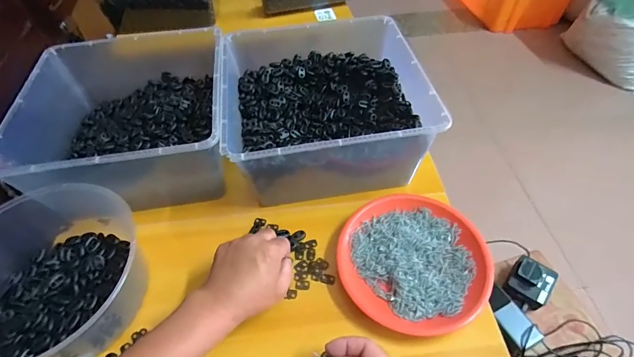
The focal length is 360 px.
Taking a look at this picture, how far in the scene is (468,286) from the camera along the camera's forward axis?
46.1cm

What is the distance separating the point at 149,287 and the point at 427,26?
220.5 centimetres

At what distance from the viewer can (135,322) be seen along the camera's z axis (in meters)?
0.456

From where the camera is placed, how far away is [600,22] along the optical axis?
147.8cm

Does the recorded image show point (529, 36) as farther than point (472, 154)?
Yes

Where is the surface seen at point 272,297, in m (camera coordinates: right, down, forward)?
(-0.052, 0.139, 0.425)

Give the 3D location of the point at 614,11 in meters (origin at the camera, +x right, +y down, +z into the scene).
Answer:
(1.198, -0.673, 1.448)

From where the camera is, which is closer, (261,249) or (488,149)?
(261,249)

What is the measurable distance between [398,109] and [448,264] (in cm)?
25.3

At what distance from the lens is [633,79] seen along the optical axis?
1500mm

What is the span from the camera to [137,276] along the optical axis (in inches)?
19.04

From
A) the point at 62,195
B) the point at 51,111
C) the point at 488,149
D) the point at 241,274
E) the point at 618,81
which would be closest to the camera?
the point at 241,274

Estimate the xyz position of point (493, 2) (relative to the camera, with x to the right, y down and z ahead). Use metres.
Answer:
(0.896, -0.895, 1.827)

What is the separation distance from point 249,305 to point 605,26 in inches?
71.03

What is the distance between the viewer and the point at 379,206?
0.536 meters

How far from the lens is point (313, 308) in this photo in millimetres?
469

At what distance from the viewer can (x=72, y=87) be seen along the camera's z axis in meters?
0.636

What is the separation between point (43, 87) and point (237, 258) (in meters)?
0.446

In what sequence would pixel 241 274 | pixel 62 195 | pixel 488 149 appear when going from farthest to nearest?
pixel 488 149
pixel 62 195
pixel 241 274

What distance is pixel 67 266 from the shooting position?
48.7 centimetres

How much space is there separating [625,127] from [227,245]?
65.52 inches

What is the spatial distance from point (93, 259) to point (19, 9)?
1.441ft

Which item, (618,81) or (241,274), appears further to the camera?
(618,81)
